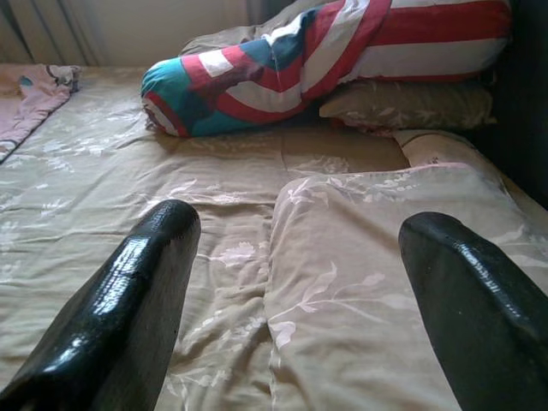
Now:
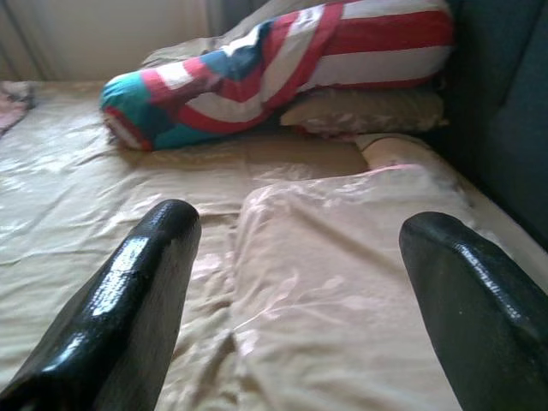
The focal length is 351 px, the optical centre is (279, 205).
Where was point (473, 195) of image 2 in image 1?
[520, 198]
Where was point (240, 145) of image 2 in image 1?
[276, 135]
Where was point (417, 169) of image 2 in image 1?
[463, 167]
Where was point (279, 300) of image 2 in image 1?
[317, 294]
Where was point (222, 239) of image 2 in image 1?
[256, 228]
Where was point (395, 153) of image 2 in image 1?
[437, 151]
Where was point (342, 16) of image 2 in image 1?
[391, 5]
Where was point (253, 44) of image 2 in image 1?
[295, 32]
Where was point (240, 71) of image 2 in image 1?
[280, 60]
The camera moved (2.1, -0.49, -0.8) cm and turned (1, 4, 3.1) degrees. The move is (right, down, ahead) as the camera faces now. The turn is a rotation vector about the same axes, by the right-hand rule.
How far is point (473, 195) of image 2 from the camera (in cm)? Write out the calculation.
In image 1: (520, 198)
Lens distortion: small
Corrected for the turn = (520, 198) rotated by (-1, -4, -3.1) degrees = (485, 192)
Parallax in x = 485 - 473 = 12 px
Pixels from centre = 485 - 279 = 206 px
Depth = (focal length * move right - pixels from centre * move ahead) / parallax = (351 * 2.1 - 206 * (-0.8)) / 12 = (737.1 - (-164.8)) / 12 = 901.9 / 12 = 75.2 cm
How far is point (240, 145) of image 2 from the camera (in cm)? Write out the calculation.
In image 1: (276, 135)
Lens distortion: small
Corrected for the turn = (276, 135) rotated by (-1, -4, -3.1) degrees = (248, 142)
Parallax in x = 248 - 240 = 8 px, too small to triangulate
Estimated depth ≈ 89.3 cm
